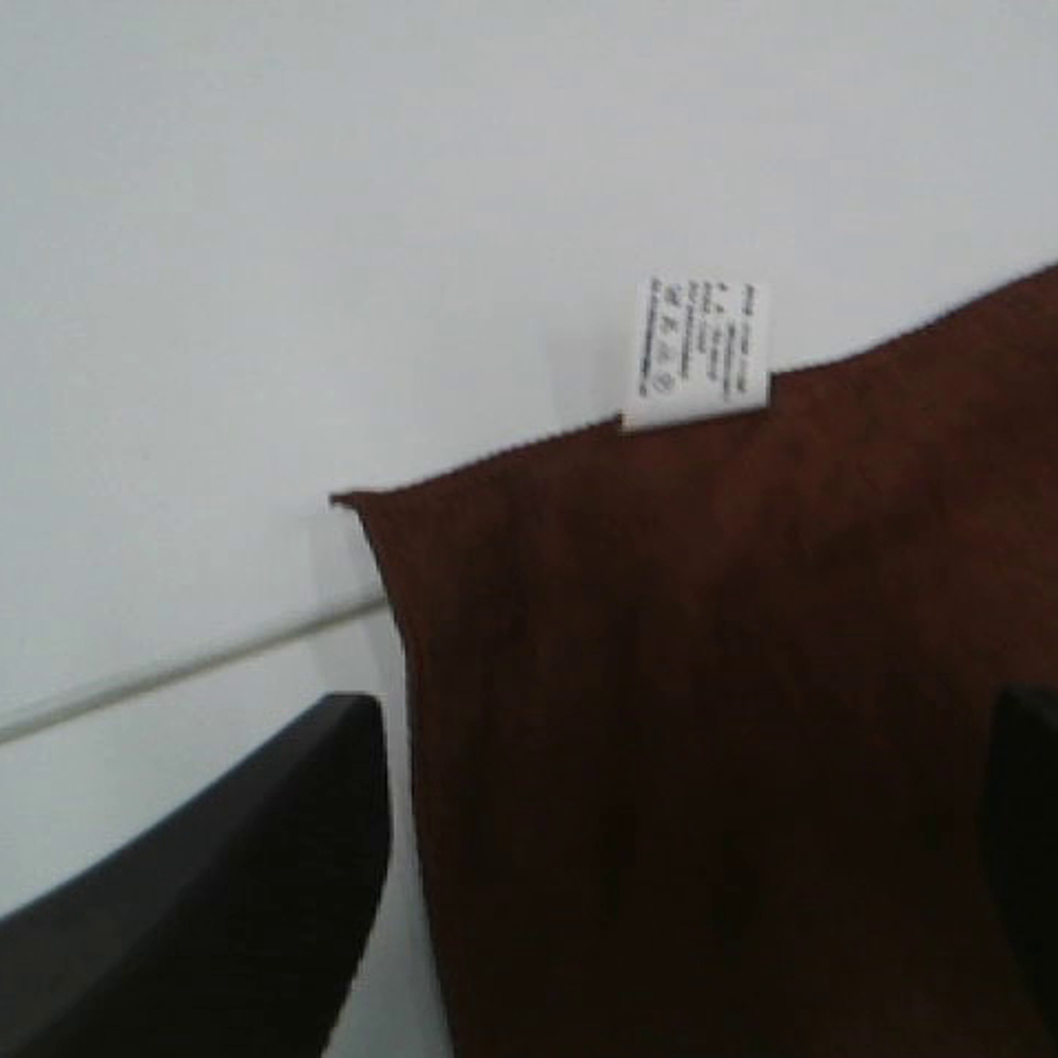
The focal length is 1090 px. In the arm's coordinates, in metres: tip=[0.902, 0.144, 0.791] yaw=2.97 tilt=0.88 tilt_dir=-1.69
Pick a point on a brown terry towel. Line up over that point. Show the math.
Brown terry towel: pixel (716, 651)
Where the gripper would land: (700, 894)
Offset right in the image ≈ 0.003 m
Offset up in the image ≈ 0.044 m
Image right, in the arm's axes = (cos(yaw), sin(yaw)) = (cos(2.97), sin(2.97)) = (-0.985, 0.171)
Image up, in the arm's axes = (-sin(yaw), cos(yaw)) = (-0.171, -0.985)
Move = offset right · image right + offset up · image up = 0.003 · (-0.985, 0.171) + 0.044 · (-0.171, -0.985) = (-0.010, -0.043) m
Target = tip + move = (0.902, 0.144) + (-0.010, -0.043) = (0.892, 0.101) m
Length of the move = √((-0.010)² + (-0.043)²) = 0.044 m
Lined up before moving (within 0.02 m)? 0.044 ≥ 0.02, so no
